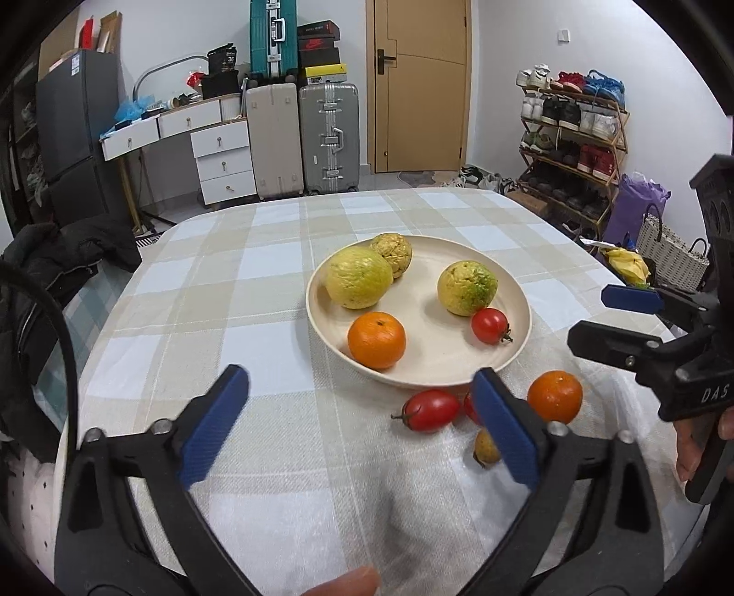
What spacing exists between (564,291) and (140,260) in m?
1.339

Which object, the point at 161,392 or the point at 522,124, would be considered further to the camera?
the point at 522,124

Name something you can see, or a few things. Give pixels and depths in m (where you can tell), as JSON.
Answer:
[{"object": "round tomato", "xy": [490, 325], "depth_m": 0.262}, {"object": "cream plate", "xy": [521, 293], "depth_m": 0.296}, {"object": "small brown fruit", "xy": [485, 447], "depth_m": 0.170}, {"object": "black jacket", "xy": [60, 256]}, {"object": "shoe rack", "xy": [574, 151], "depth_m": 1.455}, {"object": "red tomato", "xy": [431, 411], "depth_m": 0.195}]

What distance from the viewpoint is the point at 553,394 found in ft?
0.588

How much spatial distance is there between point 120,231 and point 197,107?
1.456 metres

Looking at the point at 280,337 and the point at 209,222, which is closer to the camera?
the point at 280,337

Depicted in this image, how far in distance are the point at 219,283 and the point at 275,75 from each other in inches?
84.08

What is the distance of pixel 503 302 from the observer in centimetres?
31.5

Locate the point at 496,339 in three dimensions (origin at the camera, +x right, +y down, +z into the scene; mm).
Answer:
(139, 53, 261)

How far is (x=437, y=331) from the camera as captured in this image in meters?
0.294

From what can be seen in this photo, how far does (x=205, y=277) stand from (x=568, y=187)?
7.915 feet

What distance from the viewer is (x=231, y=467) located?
175 millimetres

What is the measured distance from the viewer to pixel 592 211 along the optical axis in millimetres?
1400

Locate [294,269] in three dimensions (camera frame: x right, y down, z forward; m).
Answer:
(-0.094, -0.026, 0.400)

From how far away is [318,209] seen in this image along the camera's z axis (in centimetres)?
58.6

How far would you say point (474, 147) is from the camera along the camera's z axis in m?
3.252

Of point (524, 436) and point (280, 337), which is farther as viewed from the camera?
point (280, 337)

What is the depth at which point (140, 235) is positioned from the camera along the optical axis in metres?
1.982
